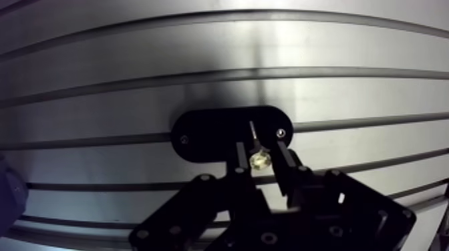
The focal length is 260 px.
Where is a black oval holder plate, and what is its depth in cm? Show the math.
Location: (208, 131)
Opposite edges: (170, 138), (292, 130)
Apparent size = sqrt((292 - 170)^2 + (138 - 130)^2) = 122 px
Physical size ≈ 10.4 cm
Depth = focal length * physical size / apparent size = 260 * 10.4 / 122 = 22.2 cm
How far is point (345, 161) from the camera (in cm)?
23.4
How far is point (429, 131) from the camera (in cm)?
22.7
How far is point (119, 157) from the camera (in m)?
0.23
